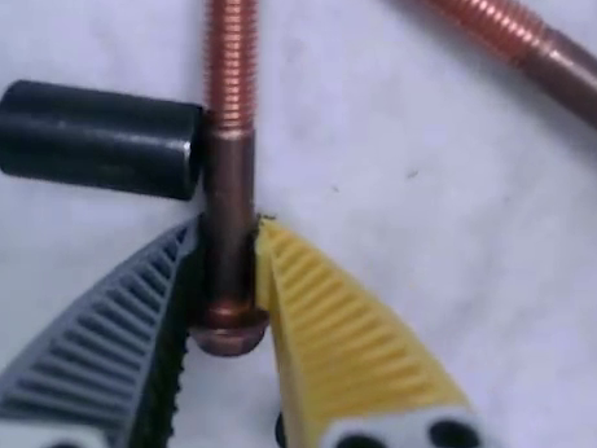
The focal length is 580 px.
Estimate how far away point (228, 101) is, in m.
0.103
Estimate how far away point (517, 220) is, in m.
0.121
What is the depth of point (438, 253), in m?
0.125
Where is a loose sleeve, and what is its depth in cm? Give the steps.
Position in the image: (96, 137)
Opposite edges: (91, 186), (105, 91)
Size in pixels = √((105 − 91)² + (186 − 91)²) = 96 px
True size ≈ 1.8 cm
Depth = focal length × true size ÷ size in pixels = 580 × 1.8 ÷ 96 = 10.9 cm
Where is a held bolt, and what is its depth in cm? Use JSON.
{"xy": [229, 158], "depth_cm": 10.7}
